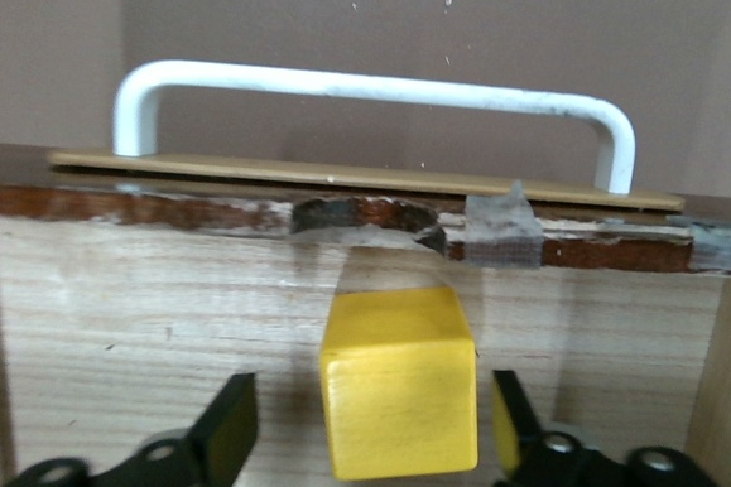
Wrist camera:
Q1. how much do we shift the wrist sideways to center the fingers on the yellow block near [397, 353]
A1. For the yellow block near [397, 353]: 0.8 centimetres to the right.

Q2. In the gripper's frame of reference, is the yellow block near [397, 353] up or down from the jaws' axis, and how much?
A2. Go 2.0 centimetres up.

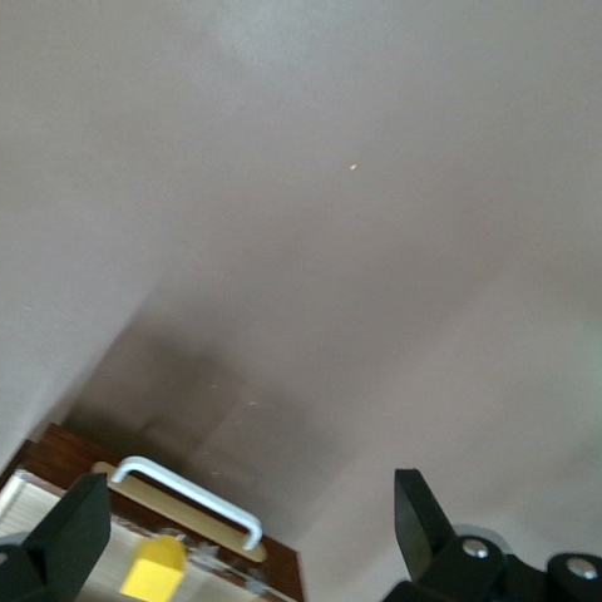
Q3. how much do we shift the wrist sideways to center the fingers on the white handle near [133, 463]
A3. For the white handle near [133, 463]: 13.4 centimetres to the left.

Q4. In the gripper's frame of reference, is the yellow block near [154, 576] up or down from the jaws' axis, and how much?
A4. Go 25.4 centimetres down.

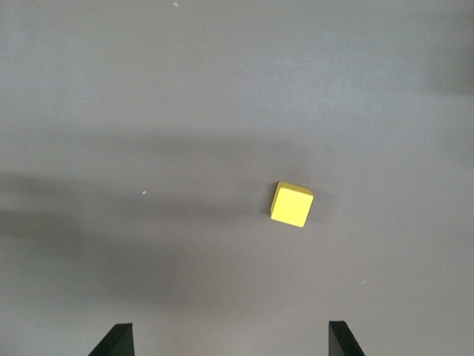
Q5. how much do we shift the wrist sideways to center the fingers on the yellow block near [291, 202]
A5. For the yellow block near [291, 202]: 6.9 centimetres to the right.

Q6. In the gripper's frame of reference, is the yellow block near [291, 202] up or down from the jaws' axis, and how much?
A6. Go 3.1 centimetres up.

